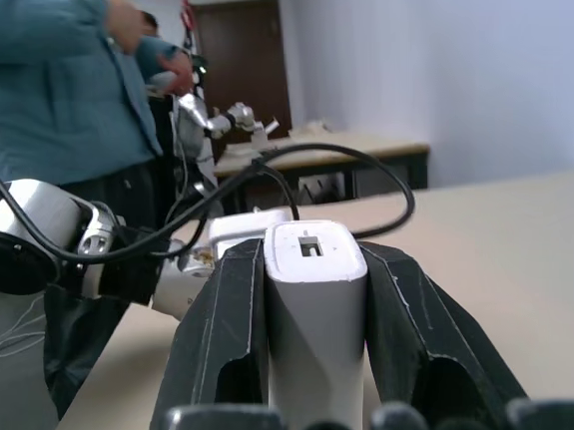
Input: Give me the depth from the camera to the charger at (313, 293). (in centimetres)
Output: 7.9 cm
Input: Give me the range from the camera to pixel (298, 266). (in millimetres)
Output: 83 mm
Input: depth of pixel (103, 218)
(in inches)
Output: 12.0 in
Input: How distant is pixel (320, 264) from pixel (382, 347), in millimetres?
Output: 20 mm
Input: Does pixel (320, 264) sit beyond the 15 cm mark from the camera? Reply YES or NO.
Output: NO
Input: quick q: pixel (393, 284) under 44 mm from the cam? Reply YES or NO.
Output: NO
